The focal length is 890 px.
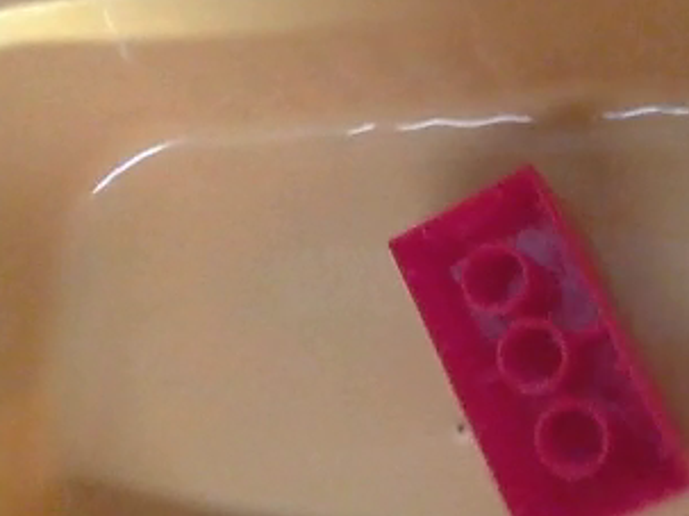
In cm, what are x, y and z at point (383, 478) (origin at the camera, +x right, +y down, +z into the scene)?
(0.8, 4.7, 19.2)

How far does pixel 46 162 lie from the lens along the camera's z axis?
0.212m

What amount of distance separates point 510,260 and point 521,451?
3.5cm

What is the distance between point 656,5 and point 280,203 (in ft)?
0.325

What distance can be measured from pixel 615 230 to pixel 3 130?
0.439 feet

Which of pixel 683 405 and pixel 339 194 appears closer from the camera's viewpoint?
pixel 683 405

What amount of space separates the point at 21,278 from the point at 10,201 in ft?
0.065

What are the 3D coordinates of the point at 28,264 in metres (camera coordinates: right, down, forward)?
(-0.077, 0.002, 0.219)

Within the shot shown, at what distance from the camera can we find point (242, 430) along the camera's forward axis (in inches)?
8.21

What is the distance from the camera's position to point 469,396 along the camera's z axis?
6.49 inches

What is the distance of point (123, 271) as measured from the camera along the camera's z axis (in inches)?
8.90

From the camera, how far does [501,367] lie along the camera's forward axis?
16.0 centimetres

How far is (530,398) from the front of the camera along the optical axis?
16.0cm

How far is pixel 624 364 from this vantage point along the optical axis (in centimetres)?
15.2

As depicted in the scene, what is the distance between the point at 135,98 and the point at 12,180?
0.036 meters

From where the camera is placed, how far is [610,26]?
14.8cm

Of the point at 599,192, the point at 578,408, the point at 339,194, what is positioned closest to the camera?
the point at 578,408

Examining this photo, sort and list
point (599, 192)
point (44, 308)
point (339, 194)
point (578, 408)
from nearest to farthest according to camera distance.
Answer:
point (578, 408) → point (599, 192) → point (339, 194) → point (44, 308)

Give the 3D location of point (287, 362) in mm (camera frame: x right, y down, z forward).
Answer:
(-13, 24, 205)

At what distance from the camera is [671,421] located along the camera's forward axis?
16.8cm

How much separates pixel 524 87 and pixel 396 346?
6.1 centimetres

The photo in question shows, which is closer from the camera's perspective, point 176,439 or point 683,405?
point 683,405

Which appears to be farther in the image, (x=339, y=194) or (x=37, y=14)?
(x=339, y=194)
